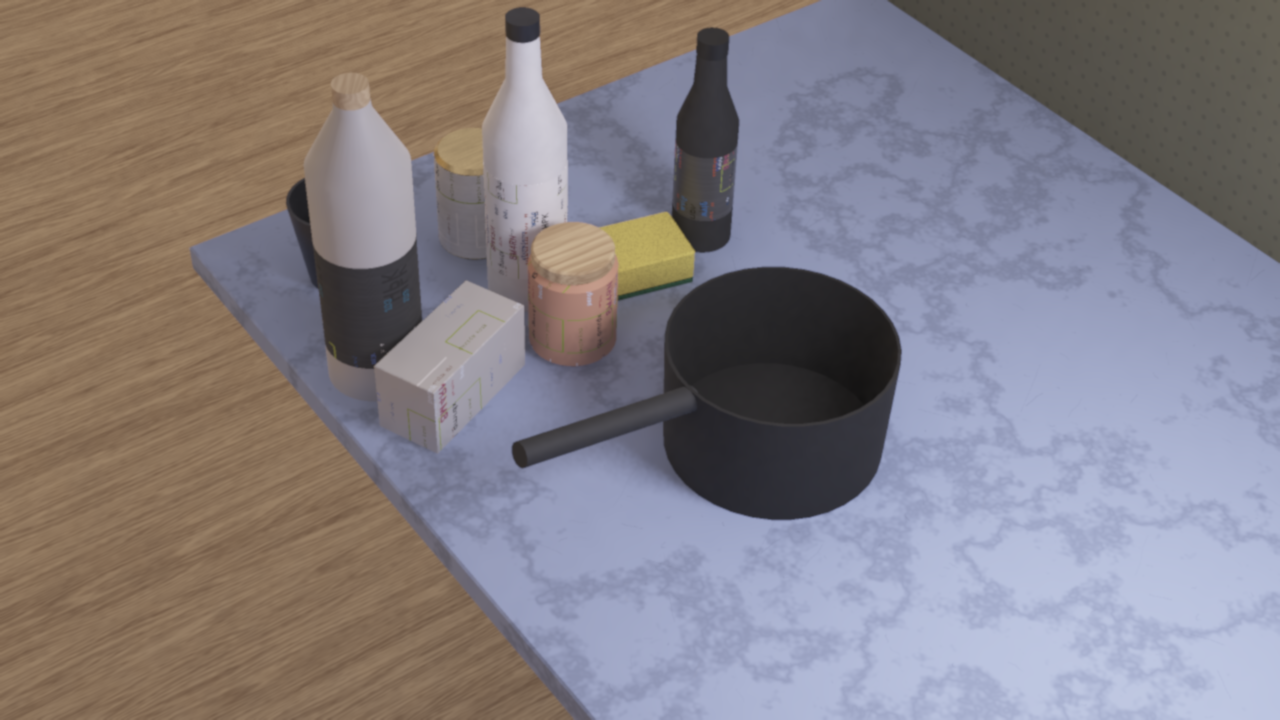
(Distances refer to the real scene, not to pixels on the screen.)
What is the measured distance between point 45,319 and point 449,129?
82.4 cm

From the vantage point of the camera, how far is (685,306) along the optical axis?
5.226 feet

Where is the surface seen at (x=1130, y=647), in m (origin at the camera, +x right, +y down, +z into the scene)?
(0.391, 0.229, 1.467)

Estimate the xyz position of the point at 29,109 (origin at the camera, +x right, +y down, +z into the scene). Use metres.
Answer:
(-1.134, -0.465, 3.422)

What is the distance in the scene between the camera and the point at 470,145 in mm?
1750

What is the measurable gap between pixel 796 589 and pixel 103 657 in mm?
1334

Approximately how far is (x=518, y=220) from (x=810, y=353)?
0.291 m

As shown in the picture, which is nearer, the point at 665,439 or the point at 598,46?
the point at 665,439

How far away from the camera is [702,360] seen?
1661 millimetres

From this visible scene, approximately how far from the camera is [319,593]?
102.12 inches

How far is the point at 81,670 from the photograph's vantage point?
97.82 inches

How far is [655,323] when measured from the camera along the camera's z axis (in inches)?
68.35

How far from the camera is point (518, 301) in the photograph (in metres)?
1.735

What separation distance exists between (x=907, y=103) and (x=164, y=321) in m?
1.472

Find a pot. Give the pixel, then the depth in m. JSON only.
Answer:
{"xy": [766, 374], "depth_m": 1.683}

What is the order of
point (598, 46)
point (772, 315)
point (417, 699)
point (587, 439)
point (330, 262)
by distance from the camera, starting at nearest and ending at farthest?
point (587, 439), point (330, 262), point (772, 315), point (417, 699), point (598, 46)

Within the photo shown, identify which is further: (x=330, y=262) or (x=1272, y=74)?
(x=1272, y=74)

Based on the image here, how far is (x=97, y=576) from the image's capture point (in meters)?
2.605
